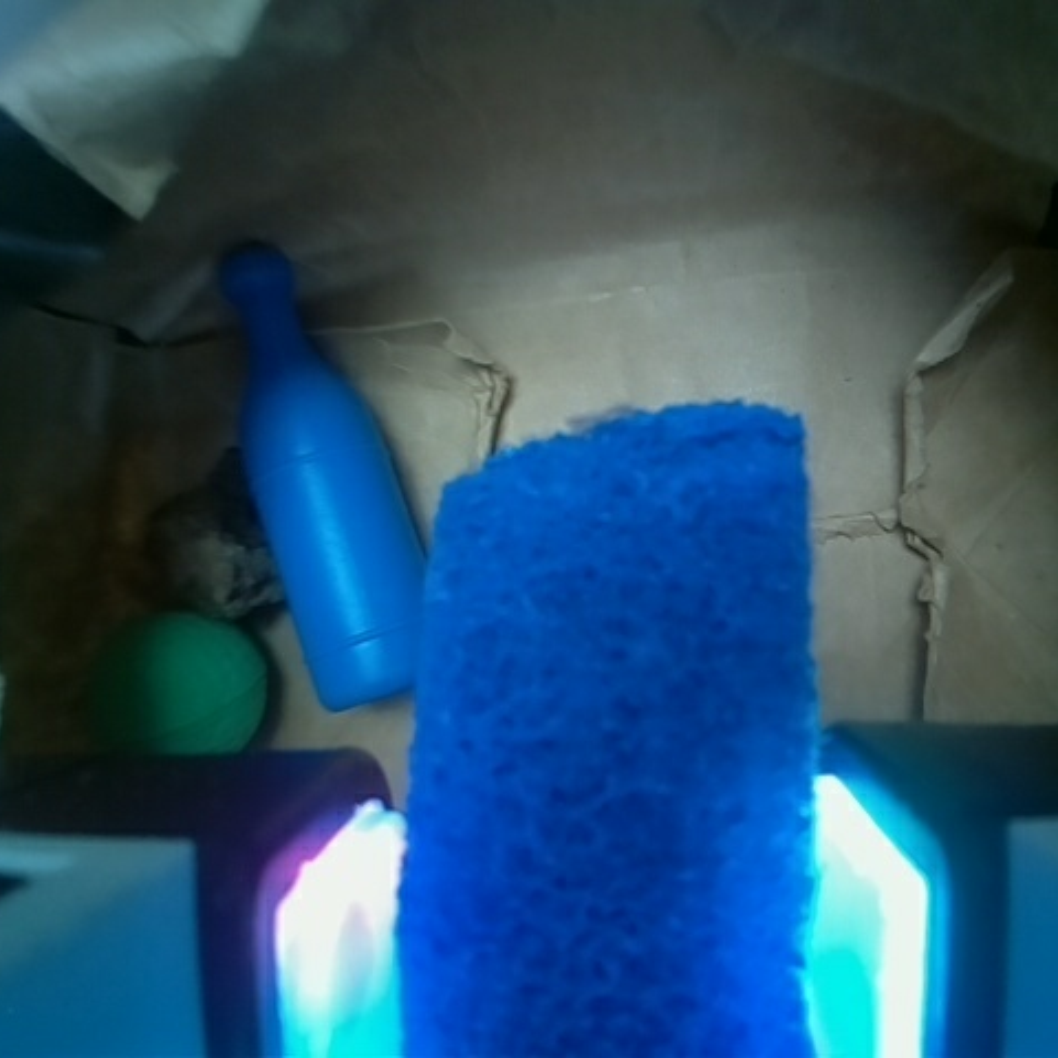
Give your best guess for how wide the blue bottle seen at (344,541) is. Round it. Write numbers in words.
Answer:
Three centimetres.
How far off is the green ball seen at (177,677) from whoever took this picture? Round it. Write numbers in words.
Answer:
Sixteen centimetres.
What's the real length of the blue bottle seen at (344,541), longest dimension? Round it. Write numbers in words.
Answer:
Eleven centimetres.
